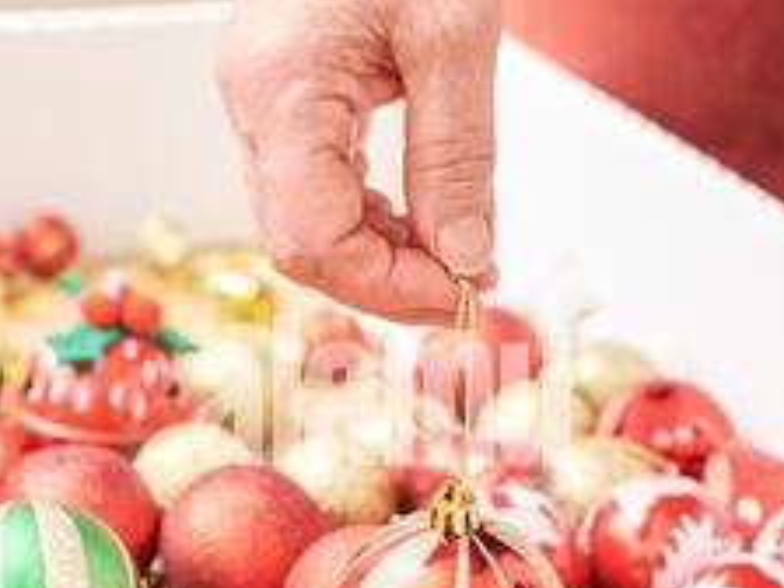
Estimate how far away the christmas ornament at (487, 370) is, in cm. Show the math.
Opposite edges: (419, 394), (534, 324)
True size ≈ 7.6 cm
Apparent size = √((534 − 419)² + (394 − 324)²) = 135 px
Focal length ≈ 2150 px
Depth = focal length × true size / apparent size = 2150 × 7.6 / 135 = 121.0 cm
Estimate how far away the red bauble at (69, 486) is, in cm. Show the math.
Opposite edges: (8, 472), (157, 544)
True size ≈ 7.6 cm
Apparent size = √((157 − 8)² + (544 − 472)²) = 165 px
Depth = focal length × true size / apparent size = 2150 × 7.6 / 165 = 99.0 cm
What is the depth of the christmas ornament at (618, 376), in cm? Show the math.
Opposite edges: (575, 392), (640, 350)
True size ≈ 4.4 cm
Apparent size = √((640 − 575)² + (392 − 350)²) = 77 px
Depth = focal length × true size / apparent size = 2150 × 4.4 / 77 = 122.9 cm
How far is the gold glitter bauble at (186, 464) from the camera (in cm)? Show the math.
Opposite edges: (145, 486), (237, 435)
True size ≈ 5.2 cm
Apparent size = √((237 − 145)² + (486 − 435)²) = 105 px
Depth = focal length × true size / apparent size = 2150 × 5.2 / 105 = 106.5 cm
